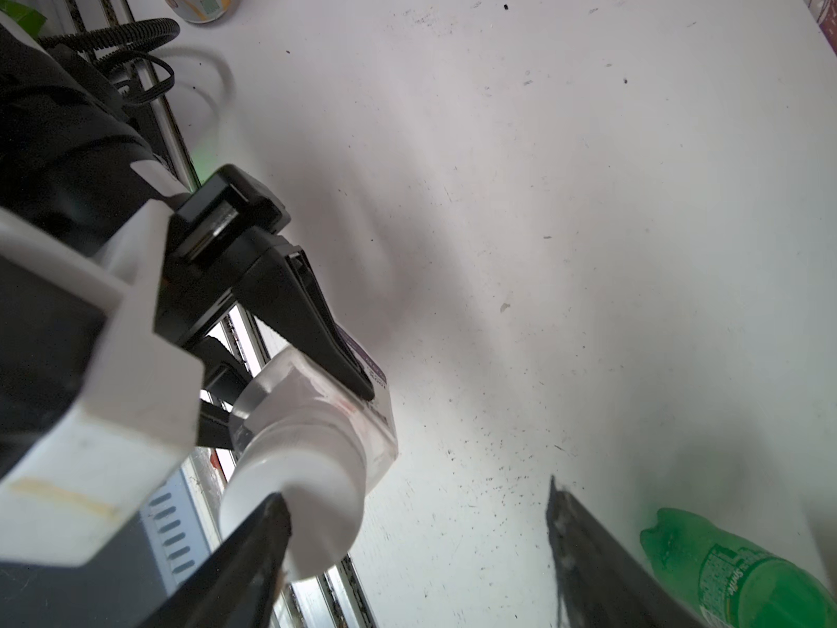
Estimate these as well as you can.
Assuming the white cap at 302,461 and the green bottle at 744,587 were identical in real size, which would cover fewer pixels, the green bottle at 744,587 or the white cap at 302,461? the green bottle
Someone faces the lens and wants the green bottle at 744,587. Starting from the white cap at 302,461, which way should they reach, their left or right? left
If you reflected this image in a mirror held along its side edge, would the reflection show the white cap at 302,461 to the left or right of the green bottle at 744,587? right
